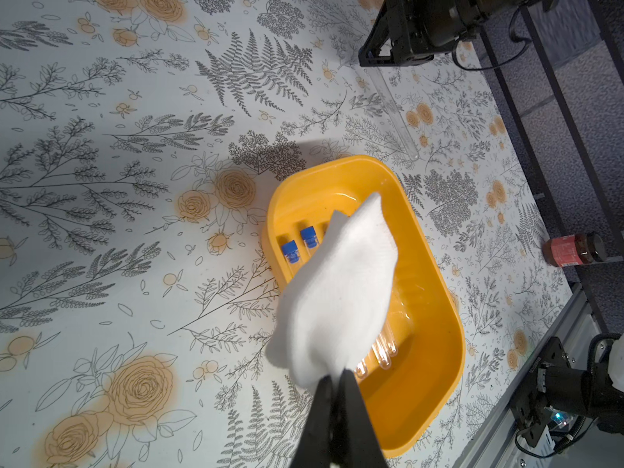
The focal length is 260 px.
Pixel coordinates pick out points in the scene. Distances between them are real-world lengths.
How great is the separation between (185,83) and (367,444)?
0.315m

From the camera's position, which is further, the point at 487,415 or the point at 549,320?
the point at 549,320

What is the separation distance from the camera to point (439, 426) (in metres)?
0.315

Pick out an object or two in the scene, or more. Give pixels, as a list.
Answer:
- cloth [340,292]

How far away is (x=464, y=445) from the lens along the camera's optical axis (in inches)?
12.77

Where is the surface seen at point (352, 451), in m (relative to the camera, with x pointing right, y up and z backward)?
(0.010, -0.048, -0.061)

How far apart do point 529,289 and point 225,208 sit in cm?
55.4

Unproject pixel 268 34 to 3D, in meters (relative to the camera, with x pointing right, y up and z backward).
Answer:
(-0.053, 0.234, -0.333)

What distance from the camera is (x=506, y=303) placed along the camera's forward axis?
42.8 centimetres

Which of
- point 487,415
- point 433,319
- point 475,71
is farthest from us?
point 475,71

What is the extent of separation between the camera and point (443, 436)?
314 mm

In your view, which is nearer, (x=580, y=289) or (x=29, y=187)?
(x=29, y=187)

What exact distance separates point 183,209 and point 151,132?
0.238 feet

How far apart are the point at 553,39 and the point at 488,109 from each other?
0.177 meters

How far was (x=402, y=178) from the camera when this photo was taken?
1.251 feet

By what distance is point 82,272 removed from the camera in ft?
0.687

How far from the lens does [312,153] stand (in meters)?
0.322

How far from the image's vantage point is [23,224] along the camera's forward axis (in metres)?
0.202
